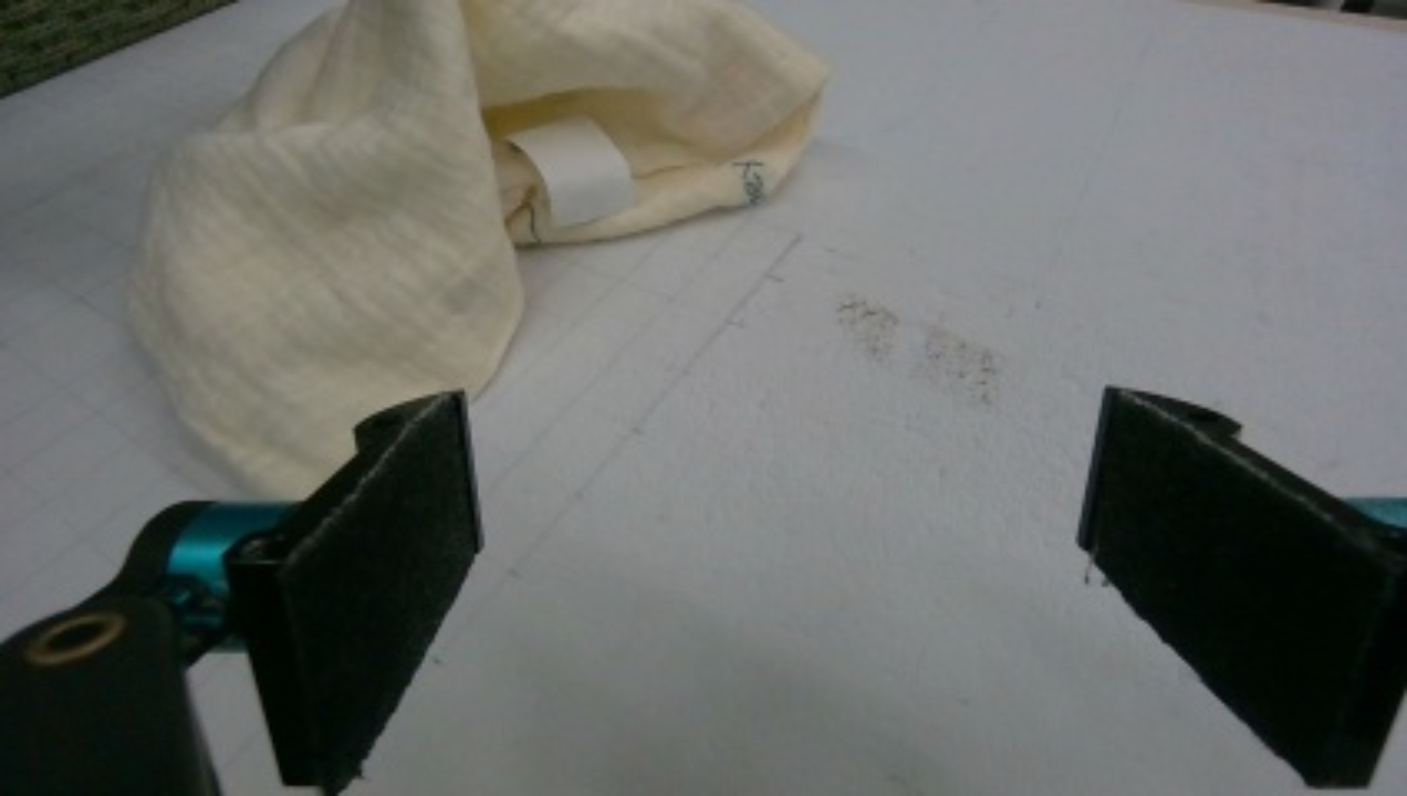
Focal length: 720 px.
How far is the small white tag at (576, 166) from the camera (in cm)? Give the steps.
Real span ≈ 3.2 cm
Edges: (552, 124), (603, 214)
Span in pixels = sqrt((603 - 552)^2 + (214 - 124)^2) = 103 px
Distance from the camera = focal length * real span / span in pixels = 720 * 3.2 / 103 = 22.4 cm
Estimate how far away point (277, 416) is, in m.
0.192
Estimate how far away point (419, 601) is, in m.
0.084
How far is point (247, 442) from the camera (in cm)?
19.1
